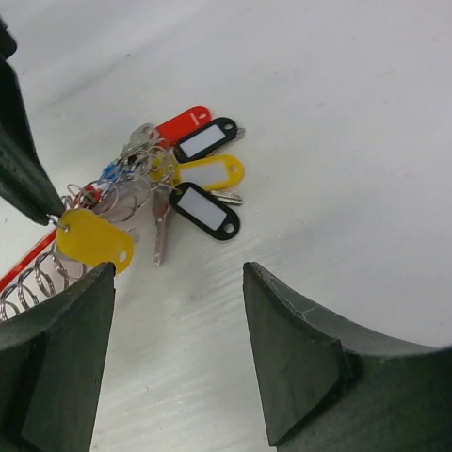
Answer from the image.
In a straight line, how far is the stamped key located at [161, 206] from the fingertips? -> About 4.1 inches
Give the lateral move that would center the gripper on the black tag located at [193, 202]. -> Right 0.3 inches
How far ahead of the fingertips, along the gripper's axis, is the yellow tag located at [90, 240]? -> About 0.6 inches
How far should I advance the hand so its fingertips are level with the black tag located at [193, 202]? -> About 3.3 inches
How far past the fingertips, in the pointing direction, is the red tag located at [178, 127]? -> About 5.6 inches
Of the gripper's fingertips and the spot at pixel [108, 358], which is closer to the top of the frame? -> The gripper's fingertips
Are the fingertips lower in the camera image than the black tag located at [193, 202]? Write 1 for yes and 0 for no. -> 1
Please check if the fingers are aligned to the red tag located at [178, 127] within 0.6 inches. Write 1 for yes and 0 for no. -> 0
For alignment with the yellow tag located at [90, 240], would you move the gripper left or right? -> Left
